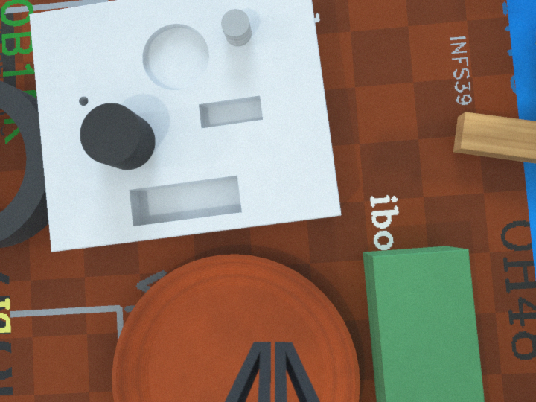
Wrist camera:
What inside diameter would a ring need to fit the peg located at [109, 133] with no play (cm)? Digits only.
3.0

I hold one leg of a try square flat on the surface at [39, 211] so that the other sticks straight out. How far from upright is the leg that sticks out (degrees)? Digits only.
90

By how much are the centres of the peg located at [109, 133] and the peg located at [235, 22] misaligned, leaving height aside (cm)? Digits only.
8.3

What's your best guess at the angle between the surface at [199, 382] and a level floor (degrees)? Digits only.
0

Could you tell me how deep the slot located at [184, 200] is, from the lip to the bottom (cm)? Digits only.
1.3

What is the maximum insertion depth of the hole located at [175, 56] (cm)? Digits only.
0.5

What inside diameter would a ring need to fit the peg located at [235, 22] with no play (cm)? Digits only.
1.4

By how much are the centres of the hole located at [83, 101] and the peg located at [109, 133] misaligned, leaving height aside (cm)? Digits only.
3.4

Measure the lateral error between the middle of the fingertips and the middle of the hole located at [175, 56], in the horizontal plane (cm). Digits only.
13.4

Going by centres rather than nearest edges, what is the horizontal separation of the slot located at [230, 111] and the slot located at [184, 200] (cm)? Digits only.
5.3

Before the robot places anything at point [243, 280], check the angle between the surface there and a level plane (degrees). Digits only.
24

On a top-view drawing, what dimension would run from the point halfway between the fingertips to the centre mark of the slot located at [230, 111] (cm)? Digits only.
9.4

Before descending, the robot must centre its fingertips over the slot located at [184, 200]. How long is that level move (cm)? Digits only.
6.7

